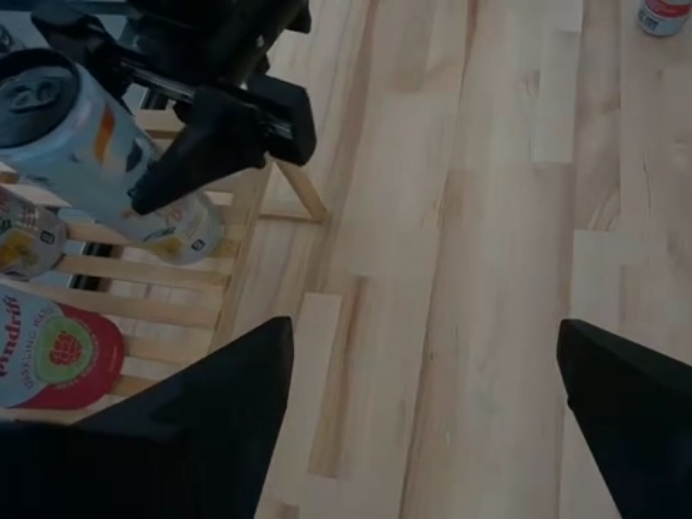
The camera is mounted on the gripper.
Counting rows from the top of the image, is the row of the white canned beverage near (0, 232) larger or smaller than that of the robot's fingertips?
Smaller.
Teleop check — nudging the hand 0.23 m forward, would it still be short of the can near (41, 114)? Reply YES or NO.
NO.
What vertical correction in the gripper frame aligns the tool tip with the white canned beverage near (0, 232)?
0.030 m down.
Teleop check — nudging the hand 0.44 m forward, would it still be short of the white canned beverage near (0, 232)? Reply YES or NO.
NO.
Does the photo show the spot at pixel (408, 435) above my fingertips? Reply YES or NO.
NO.
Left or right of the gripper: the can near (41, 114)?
left
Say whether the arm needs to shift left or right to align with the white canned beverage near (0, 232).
left
